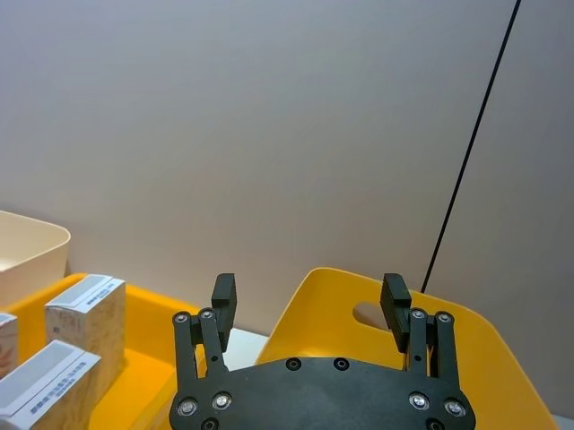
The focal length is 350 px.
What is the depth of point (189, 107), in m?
0.41
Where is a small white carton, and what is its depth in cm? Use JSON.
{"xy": [86, 315], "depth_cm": 27.1}
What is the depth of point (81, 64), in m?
0.42
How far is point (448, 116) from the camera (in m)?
0.37
